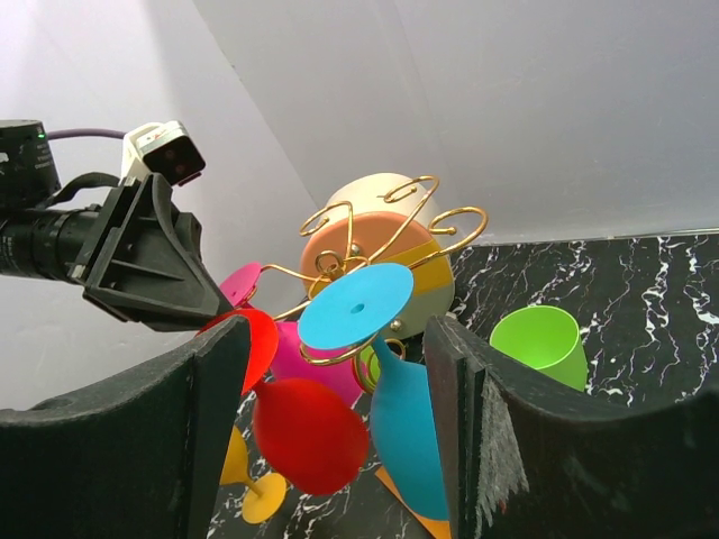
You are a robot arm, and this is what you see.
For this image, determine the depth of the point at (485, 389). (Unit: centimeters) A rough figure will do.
8 cm

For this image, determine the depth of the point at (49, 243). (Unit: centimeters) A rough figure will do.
32 cm

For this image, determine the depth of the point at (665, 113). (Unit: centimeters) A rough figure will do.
60 cm

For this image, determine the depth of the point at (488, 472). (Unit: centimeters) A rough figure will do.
8 cm

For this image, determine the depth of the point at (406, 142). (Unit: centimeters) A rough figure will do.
87 cm

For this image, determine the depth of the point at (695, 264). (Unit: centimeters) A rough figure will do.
60 cm

